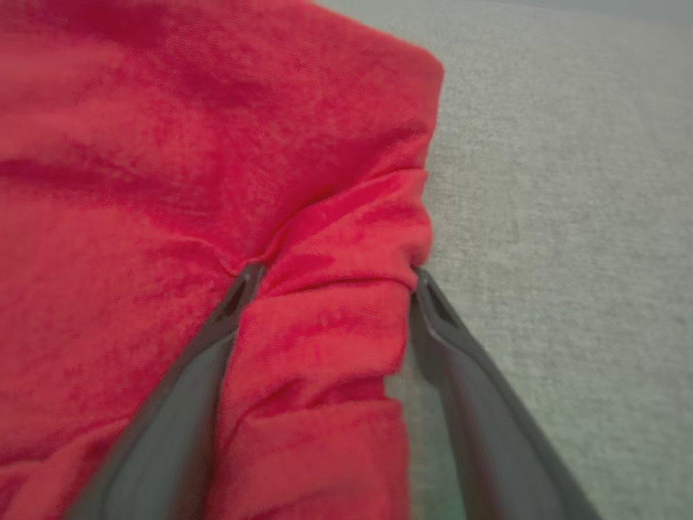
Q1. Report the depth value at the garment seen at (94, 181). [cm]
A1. 9.6 centimetres.

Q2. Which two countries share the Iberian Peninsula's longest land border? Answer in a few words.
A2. Spain and Portugal

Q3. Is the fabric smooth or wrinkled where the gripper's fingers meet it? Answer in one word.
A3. Wrinkled

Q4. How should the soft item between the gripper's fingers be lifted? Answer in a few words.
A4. Pinch it firmly and lift slowly.

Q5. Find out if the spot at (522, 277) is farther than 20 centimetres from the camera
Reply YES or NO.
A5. NO.

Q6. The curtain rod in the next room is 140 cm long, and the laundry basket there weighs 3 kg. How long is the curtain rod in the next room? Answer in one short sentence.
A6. The curtain rod is 140 cm long.

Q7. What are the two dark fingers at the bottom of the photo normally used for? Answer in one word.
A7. Gripping

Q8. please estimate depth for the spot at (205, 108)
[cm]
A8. 9.8 centimetres.

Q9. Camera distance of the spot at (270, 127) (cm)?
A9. 9.7 centimetres.

